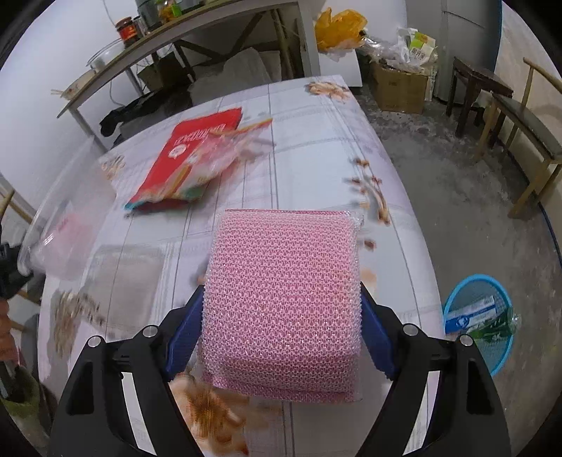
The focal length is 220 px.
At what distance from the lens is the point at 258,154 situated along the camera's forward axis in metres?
0.245

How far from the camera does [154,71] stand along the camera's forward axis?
99.8 cm

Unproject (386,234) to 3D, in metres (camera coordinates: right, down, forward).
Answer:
(0.088, 0.002, 0.161)

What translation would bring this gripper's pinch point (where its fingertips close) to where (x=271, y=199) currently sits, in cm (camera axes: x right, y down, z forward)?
(-0.8, -6.7, 7.4)

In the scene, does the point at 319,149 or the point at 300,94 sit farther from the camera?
the point at 300,94

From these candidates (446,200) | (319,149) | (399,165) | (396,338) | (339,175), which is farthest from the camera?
(399,165)

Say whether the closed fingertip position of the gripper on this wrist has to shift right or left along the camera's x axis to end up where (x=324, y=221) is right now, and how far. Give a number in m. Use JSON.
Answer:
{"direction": "right", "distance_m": 0.024}

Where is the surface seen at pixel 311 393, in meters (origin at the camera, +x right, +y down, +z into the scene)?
(0.015, 0.076, 0.081)

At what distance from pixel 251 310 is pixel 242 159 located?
0.198 metres

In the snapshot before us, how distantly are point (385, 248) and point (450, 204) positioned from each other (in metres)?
0.779

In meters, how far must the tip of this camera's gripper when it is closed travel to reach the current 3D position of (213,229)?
0.104

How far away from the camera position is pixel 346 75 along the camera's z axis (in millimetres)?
1083

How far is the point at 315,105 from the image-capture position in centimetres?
28.1

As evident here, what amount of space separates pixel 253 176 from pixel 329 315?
0.175 m

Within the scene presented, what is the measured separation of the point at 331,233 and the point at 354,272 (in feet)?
0.080

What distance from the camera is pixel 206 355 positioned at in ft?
0.294

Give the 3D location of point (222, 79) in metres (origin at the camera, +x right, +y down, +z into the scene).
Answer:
(-0.296, -0.799, 0.895)

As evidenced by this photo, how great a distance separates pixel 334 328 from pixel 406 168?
0.916 metres

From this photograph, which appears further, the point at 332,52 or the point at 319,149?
the point at 332,52

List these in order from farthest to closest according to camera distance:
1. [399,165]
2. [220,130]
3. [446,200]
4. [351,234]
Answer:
1. [399,165]
2. [446,200]
3. [220,130]
4. [351,234]

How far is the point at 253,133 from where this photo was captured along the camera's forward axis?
0.769 ft

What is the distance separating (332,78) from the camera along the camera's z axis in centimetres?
35.3

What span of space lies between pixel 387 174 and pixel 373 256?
0.346 ft

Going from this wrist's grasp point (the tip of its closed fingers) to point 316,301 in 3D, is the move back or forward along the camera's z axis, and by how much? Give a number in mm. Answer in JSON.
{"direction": "back", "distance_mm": 35}

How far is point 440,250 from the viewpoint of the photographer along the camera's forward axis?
0.573 meters

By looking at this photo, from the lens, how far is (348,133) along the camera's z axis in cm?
23.5

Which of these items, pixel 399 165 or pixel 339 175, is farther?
pixel 399 165
